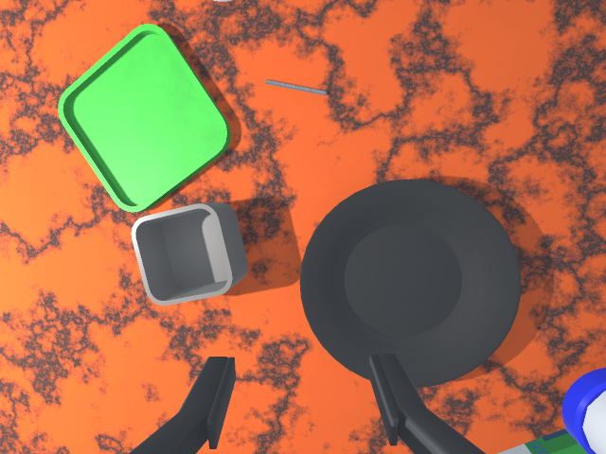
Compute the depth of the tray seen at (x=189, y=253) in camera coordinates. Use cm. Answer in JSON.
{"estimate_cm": 34.2}

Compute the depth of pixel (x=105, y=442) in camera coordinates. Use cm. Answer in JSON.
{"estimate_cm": 38.5}

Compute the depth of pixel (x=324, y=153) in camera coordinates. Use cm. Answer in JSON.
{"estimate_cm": 31.6}

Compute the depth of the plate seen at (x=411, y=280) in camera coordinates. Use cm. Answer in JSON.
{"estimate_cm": 31.2}

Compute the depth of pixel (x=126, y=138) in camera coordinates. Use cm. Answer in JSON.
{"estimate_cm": 34.0}

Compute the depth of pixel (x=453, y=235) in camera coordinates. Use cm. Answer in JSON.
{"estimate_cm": 29.9}

